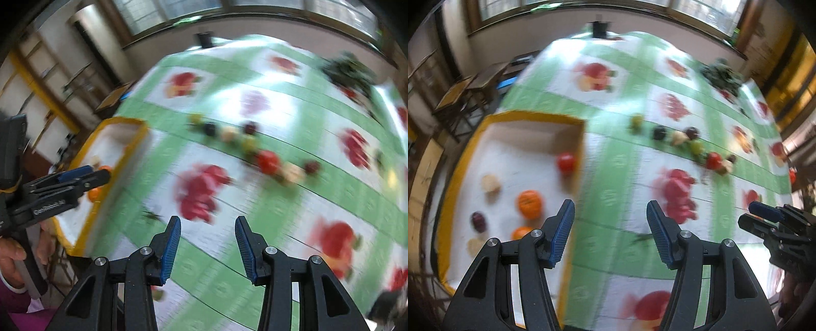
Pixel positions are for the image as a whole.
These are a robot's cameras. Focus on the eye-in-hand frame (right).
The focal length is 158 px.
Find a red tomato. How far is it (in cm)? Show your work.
Pixel: (566, 162)
Edge pixels: (564, 176), (567, 153)
Apparent size = sqrt((567 - 564)^2 + (176 - 153)^2) = 23 px
Physical size ≈ 3.1 cm
Distance from the camera = focal length * physical size / apparent size = 158 * 3.1 / 23 = 21.3 cm
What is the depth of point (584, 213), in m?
0.196
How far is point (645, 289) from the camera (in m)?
0.155
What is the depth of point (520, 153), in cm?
21.7
